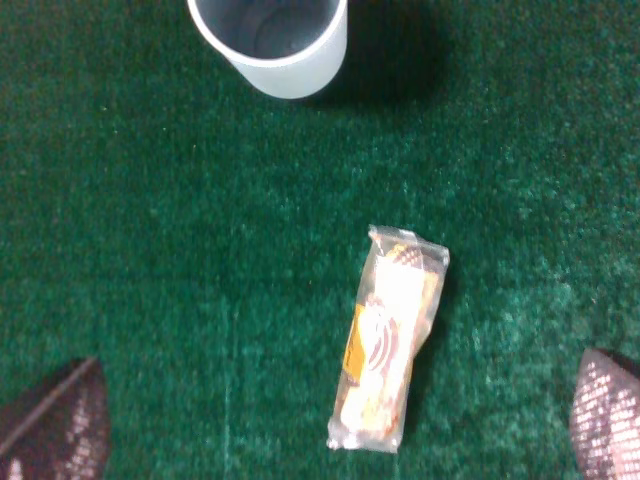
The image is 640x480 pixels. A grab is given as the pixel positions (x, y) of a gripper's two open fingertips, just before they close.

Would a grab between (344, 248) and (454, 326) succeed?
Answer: Yes

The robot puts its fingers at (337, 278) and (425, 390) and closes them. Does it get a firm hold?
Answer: Yes

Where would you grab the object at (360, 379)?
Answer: [[332, 327], [442, 350]]

